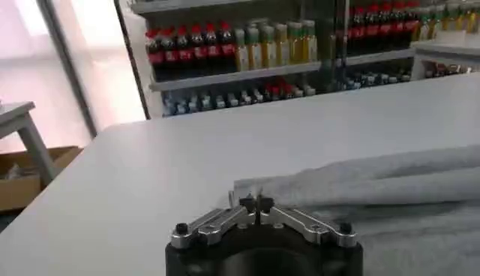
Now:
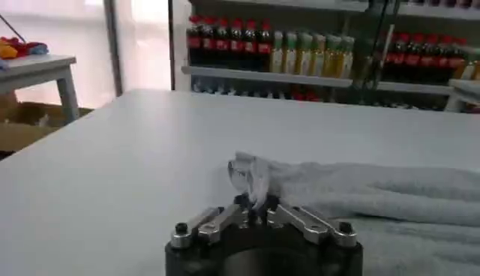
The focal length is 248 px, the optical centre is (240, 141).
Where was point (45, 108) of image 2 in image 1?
[12, 158]
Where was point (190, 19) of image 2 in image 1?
[147, 34]
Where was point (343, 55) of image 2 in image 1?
[306, 39]
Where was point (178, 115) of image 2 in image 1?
[161, 147]
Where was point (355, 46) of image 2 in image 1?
[317, 28]
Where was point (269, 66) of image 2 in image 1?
[237, 65]
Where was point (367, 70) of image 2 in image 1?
[333, 49]
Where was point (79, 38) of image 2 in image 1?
[31, 77]
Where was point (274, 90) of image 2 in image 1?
[247, 87]
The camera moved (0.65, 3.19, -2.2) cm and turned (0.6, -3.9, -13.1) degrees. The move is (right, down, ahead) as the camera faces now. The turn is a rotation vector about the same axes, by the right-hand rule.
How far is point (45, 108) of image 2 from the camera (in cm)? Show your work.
Match in image 1: (12, 158)
Lens distortion: small
Corrected for the turn = (12, 158) rotated by (-0.6, 3.9, 13.1) degrees = (43, 112)
Parallax in y = 112 - 108 = 4 px, too small to triangulate
Depth by eye ≈ 202.9 cm
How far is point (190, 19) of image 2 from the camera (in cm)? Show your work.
Match in image 1: (147, 34)
Lens distortion: small
Corrected for the turn = (147, 34) rotated by (-0.6, 3.9, 13.1) degrees = (192, 23)
Parallax in y = 23 - 19 = 4 px, too small to triangulate
Depth by eye ≈ 123.0 cm
